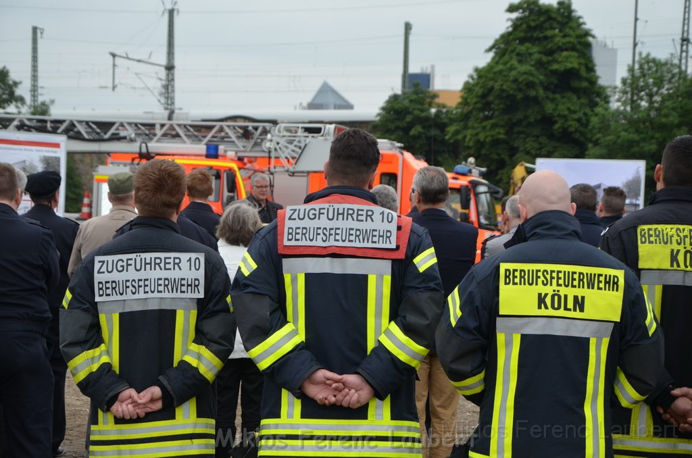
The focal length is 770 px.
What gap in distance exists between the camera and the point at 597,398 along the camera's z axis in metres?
3.16

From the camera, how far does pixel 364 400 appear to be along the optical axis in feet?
10.7

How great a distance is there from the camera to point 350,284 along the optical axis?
11.0ft

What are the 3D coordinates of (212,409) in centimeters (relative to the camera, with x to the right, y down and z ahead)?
(-67, 91, 384)

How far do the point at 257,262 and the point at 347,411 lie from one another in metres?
0.76

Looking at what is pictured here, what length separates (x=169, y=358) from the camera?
3.69 m

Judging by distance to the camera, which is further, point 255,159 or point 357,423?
point 255,159

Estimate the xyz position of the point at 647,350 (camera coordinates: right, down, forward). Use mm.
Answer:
(1263, 512, 3213)

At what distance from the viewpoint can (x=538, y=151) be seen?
3425 cm

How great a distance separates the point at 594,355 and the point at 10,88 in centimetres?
4354

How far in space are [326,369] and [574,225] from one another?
4.04 feet

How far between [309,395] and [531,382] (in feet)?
3.02

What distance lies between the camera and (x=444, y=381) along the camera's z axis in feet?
19.3

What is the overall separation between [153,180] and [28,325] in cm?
131

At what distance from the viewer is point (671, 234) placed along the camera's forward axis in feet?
12.6

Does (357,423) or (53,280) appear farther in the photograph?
(53,280)

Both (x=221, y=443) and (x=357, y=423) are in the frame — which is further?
(x=221, y=443)

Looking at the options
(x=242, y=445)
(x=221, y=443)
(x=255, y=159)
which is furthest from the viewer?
(x=255, y=159)

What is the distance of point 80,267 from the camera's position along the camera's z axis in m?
3.76

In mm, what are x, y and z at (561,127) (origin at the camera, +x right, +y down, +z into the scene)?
(9547, -4511, 33969)

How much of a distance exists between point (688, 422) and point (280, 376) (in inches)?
76.7

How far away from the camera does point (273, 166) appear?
1686 centimetres

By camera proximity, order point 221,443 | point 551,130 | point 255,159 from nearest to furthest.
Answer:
point 221,443
point 255,159
point 551,130
